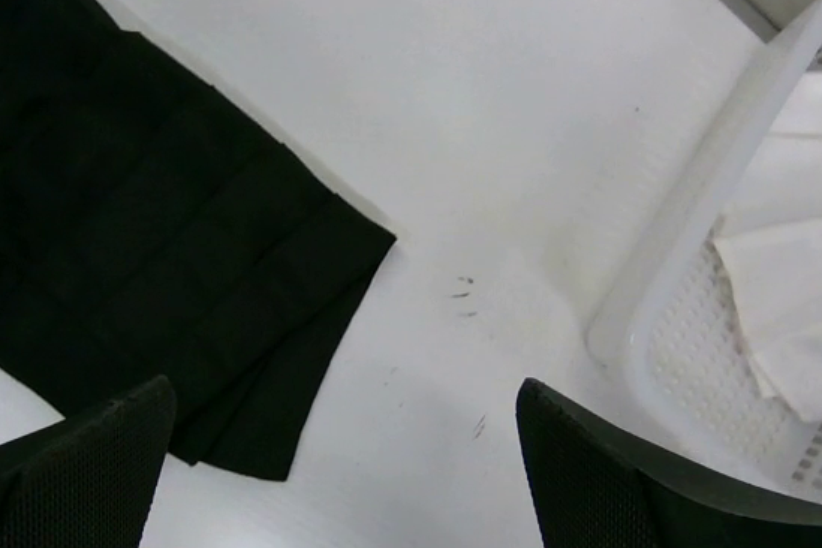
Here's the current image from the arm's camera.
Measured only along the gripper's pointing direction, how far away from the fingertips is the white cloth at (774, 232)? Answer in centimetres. Counting only the direction the gripper points, the white cloth at (774, 232) is ahead of the jaw tips by 23.2 centimeters.
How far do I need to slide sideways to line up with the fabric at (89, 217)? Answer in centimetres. The side-to-side move that centers the gripper on the fabric at (89, 217) is 15.1 centimeters to the left.
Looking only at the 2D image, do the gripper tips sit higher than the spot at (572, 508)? Yes.
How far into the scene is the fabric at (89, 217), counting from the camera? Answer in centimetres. From the viewpoint of this photo, the fabric at (89, 217) is 32.7 centimeters away.
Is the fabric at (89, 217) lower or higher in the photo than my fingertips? The fabric at (89, 217) is higher in the photo.
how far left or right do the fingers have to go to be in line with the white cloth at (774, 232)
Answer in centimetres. The side offset from the fingertips to the white cloth at (774, 232) works out to 29.5 centimeters to the right.
